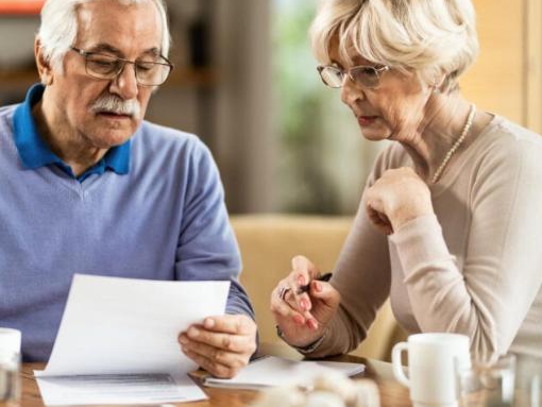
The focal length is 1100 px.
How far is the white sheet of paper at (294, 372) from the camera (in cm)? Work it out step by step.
Endpoints: (205, 385), (363, 364)
Actual size ≈ 22.4 cm
Apparent size = sqrt((363 - 205)^2 + (385 - 364)^2) = 159 px
Distance = focal length * actual size / apparent size = 1100 * 22.4 / 159 = 155.0 cm
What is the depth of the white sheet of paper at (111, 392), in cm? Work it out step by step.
Endpoints: (39, 390), (203, 391)
Actual size ≈ 21.0 cm
Apparent size = sqrt((203 - 39)^2 + (391 - 390)^2) = 164 px
Distance = focal length * actual size / apparent size = 1100 * 21.0 / 164 = 140.9 cm
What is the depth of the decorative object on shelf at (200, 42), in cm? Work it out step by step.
Endpoints: (198, 17), (200, 67)
Actual size ≈ 25.3 cm
Apparent size = sqrt((200 - 198)^2 + (67 - 17)^2) = 50 px
Distance = focal length * actual size / apparent size = 1100 * 25.3 / 50 = 556.6 cm
